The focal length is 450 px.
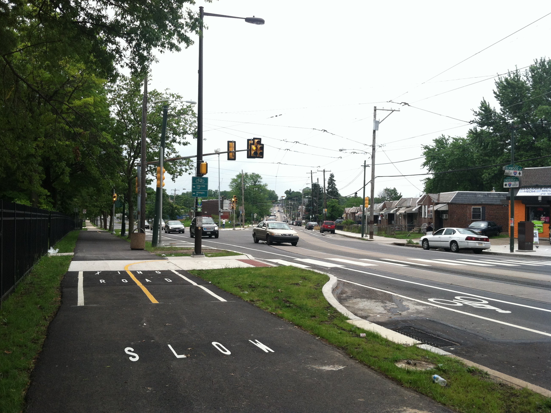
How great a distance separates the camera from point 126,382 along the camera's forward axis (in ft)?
15.9

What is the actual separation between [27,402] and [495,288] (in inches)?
448

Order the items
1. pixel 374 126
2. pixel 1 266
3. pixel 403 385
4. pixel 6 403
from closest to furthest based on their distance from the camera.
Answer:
pixel 6 403, pixel 403 385, pixel 1 266, pixel 374 126

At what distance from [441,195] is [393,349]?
153 feet

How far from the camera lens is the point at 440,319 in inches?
332

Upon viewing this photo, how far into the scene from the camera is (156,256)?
19.8 metres

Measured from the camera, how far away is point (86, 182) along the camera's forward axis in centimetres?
3472

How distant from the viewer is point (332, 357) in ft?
19.1

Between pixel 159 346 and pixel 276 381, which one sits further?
pixel 159 346

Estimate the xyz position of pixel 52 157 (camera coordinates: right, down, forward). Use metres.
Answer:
(-11.13, -2.42, 22.35)

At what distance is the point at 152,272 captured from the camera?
14227mm

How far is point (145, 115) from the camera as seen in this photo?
2581cm

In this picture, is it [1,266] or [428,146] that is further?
[428,146]

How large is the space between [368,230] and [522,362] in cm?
5736

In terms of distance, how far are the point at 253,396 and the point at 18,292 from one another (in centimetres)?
758

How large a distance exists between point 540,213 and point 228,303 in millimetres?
34371

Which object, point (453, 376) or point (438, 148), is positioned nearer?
point (453, 376)

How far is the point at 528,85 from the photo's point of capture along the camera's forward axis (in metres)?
52.8

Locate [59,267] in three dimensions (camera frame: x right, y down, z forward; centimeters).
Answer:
(-707, 200, 1465)

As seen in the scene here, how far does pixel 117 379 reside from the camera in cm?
490

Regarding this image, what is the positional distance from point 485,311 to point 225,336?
5.54 meters

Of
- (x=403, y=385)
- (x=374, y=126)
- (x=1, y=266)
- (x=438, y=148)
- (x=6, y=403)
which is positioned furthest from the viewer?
(x=438, y=148)

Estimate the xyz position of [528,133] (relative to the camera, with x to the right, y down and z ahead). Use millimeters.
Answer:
(29197, -8437, 51682)
